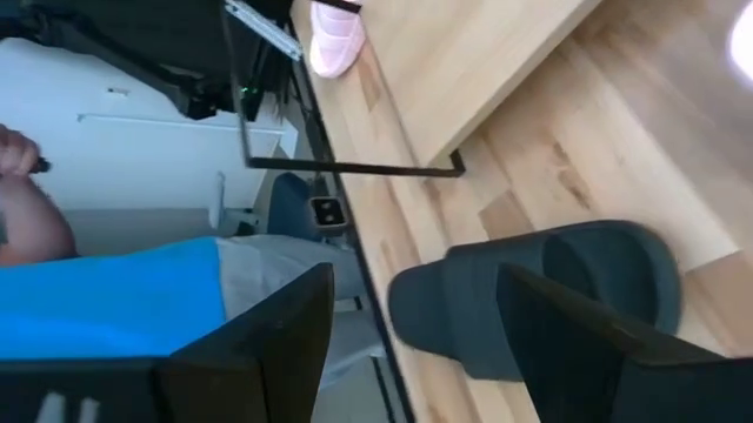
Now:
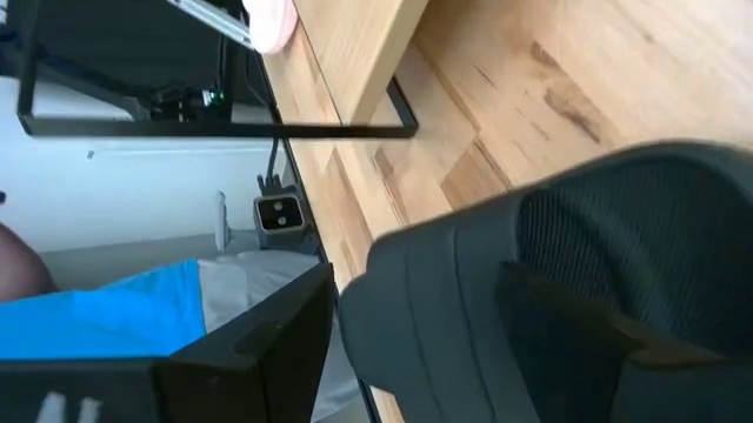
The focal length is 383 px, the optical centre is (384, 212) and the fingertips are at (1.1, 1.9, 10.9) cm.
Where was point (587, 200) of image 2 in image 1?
[582, 246]
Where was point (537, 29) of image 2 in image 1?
[559, 136]
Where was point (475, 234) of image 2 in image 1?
[520, 255]
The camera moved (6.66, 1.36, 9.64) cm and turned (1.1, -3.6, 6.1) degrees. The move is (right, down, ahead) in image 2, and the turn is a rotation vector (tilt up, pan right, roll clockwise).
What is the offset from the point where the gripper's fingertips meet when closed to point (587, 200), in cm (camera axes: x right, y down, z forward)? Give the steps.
Match in image 1: (582, 246)
Lens distortion: small
With the camera's turn undone = (582, 246) rotated by (-1.1, 3.6, -6.1) degrees = (617, 231)
Parallax in y = 231 − 200 = 31 px
Pixels from centre = 231 − 212 = 19 px
Depth = (focal length × move down − pixels from centre × move ahead) ÷ parallax = (383 × 1.36 − 19 × 9.64) ÷ 31 = (520.88 − 183.16) ÷ 31 = 337.72 ÷ 31 = 10.9 cm
Right of the camera = (x − centre x) × depth ÷ focal length = (587 − 384) × 10.9 ÷ 383 = 5.8 cm
Down from the camera = (y − centre y) × depth ÷ focal length = (200 − 212) × 10.9 ÷ 383 = -0.3 cm
Offset = (right, down, depth) − fingertips = (5.8, -0.3, 10.9) − (1.1, 1.9, 10.9) = (4.7, -2.2, 0.0) cm
Between the fingers? no
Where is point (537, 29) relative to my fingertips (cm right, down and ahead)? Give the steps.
Match in image 1: (559, 136)
Lens distortion: small
With the camera's turn undone = (559, 136) rotated by (-1.1, 3.6, -6.1) degrees = (579, 121)
Parallax in y = 121 − 29 = 92 px
Pixels from centre = 121 − 212 = -91 px
Depth = (focal length × move down − pixels from centre × move ahead) ÷ parallax = (383 × 1.36 − (-91) × 9.64) ÷ 92 = (520.88 − (-877.24)) ÷ 92 = 1398.12 ÷ 92 = 15.2 cm
Right of the camera = (x − centre x) × depth ÷ focal length = (537 − 384) × 15.2 ÷ 383 = 6.1 cm
Down from the camera = (y − centre y) × depth ÷ focal length = (29 − 212) × 15.2 ÷ 383 = -7.3 cm
Offset = (right, down, depth) − fingertips = (6.1, -7.3, 15.2) − (1.1, 1.9, 10.9) = (5.0, -9.2, 4.3) cm
Between the fingers? no
